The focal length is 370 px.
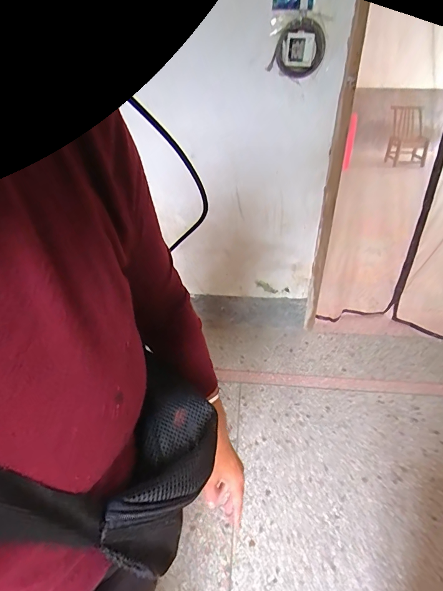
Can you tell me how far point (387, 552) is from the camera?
104.3 centimetres

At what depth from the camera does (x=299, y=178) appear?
1.464 m

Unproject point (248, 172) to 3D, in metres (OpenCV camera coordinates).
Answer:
(0.107, -0.493, 1.485)

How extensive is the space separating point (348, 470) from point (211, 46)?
1594 mm

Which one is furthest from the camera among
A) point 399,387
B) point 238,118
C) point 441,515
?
point 399,387

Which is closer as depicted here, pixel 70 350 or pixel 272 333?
pixel 70 350

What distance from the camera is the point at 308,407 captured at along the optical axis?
4.887ft

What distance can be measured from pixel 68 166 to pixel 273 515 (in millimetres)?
1208

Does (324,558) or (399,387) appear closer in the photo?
(324,558)

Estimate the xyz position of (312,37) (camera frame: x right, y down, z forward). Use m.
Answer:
(0.288, -0.810, 1.161)

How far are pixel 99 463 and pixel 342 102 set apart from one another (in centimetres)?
141.9

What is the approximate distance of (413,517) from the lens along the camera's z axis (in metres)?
1.126

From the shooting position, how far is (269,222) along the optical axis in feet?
5.174

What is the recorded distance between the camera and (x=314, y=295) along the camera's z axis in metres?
1.812

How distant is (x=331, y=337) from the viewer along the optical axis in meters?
1.846

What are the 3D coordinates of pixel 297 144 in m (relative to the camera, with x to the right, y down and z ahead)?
(0.289, -0.572, 1.396)

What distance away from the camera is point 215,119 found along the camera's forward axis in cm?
145.2

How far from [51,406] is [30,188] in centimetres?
11.4

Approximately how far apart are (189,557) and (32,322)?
1.107 metres

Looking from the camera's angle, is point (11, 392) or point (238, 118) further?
point (238, 118)

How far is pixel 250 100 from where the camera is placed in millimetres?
1345

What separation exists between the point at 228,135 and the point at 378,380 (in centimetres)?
120.7

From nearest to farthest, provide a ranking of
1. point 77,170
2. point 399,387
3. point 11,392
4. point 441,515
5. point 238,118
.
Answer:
point 11,392 → point 77,170 → point 441,515 → point 238,118 → point 399,387
